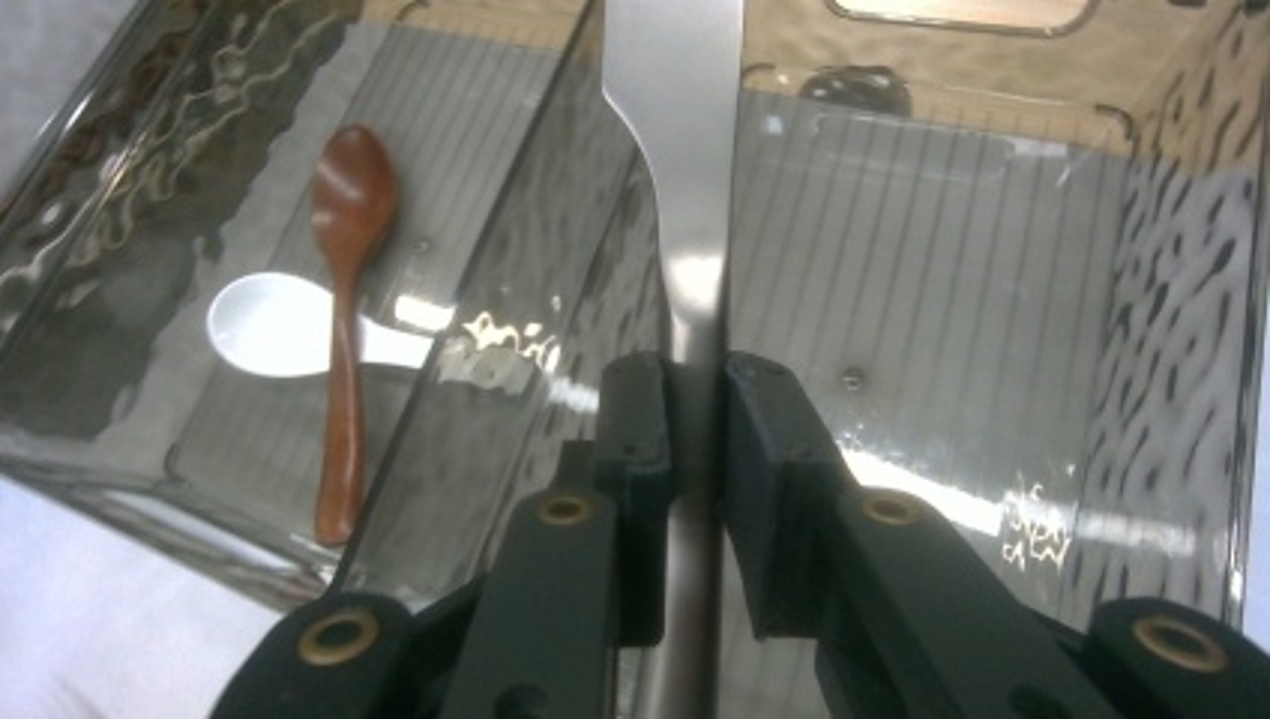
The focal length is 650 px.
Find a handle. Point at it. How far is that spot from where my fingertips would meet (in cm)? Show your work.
Where the fingertips would meet: at (685, 398), depth ≈ 11.2 cm
Handle: at (342, 489), depth ≈ 22.9 cm
Forward = object depth - fingertip depth = 22.9 - 11.2 = 11.7 cm
Right of the fingertips ≈ -11.2 cm
Down from the fingertips ≈ 3.9 cm
Total distance = √(forward² + right² + down²) = √(11.7² + (-11.2)² + 3.9²) = 16.7 cm
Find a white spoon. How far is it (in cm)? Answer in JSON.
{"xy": [271, 307], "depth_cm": 26.5}
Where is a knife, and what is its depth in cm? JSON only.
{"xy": [672, 37], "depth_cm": 9.6}
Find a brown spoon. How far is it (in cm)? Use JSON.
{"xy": [354, 184], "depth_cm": 27.4}
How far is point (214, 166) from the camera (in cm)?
32.1
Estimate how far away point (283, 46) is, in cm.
33.6
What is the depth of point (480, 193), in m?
0.284
